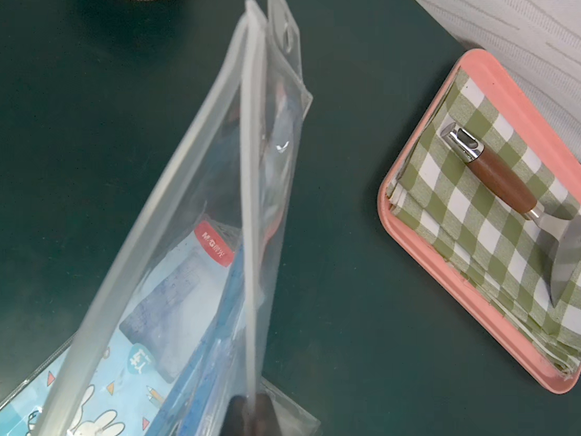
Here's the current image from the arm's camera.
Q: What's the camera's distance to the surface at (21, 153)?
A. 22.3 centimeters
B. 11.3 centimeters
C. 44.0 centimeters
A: A
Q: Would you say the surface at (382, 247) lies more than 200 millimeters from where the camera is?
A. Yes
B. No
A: A
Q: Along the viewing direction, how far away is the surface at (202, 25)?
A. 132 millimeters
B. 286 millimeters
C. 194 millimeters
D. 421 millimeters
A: B
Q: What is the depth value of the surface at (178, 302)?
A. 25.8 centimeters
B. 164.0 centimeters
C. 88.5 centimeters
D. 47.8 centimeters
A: A
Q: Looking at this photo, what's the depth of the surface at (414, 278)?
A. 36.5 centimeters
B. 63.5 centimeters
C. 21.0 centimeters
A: A
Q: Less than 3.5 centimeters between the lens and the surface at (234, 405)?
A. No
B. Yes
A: A
